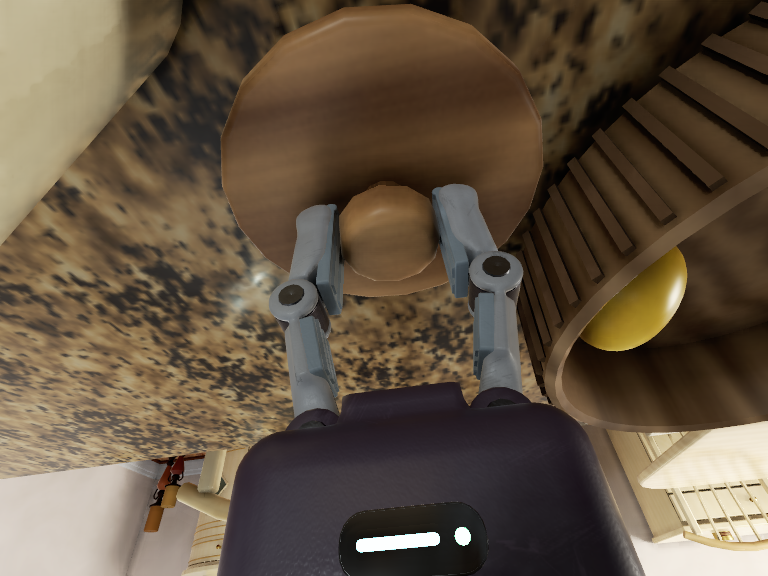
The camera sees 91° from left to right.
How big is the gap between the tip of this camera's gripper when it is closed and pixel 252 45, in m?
0.10

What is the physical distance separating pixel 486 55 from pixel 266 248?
95 mm

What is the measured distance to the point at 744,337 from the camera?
30.2 centimetres

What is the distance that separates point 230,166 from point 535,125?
9.3 cm

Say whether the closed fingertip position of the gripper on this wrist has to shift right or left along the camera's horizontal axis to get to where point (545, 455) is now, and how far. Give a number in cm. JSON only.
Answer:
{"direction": "right", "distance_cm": 2.1}

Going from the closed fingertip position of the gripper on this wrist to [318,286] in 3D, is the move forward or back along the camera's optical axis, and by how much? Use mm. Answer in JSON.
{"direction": "back", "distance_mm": 18}

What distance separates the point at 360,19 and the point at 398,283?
0.10m

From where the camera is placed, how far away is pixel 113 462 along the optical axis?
0.49 meters

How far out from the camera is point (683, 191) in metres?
0.13

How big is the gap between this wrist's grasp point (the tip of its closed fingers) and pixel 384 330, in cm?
18.9

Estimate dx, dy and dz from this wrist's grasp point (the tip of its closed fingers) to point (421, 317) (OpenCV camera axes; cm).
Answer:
(2.7, 3.9, 17.2)

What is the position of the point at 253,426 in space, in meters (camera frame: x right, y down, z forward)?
(-0.148, 0.157, 0.429)

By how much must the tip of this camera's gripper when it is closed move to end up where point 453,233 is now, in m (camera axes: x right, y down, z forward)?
(0.018, 0.002, -0.015)

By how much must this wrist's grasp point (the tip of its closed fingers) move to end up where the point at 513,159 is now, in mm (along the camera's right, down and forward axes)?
(40, -25, 3)

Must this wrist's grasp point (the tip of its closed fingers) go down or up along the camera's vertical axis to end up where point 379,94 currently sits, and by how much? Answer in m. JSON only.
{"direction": "up", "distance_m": 0.036}

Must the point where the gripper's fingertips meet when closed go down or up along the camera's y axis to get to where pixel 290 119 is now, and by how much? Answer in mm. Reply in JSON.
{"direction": "up", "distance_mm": 31}

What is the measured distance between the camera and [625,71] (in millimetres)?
164

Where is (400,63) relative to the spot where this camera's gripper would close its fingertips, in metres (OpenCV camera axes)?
(0.003, -0.042, -0.021)

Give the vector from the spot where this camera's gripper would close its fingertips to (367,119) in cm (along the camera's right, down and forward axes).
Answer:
(-0.6, -3.2, -1.0)

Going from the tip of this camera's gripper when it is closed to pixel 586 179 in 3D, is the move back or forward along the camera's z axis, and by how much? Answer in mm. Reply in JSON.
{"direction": "forward", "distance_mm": 49}
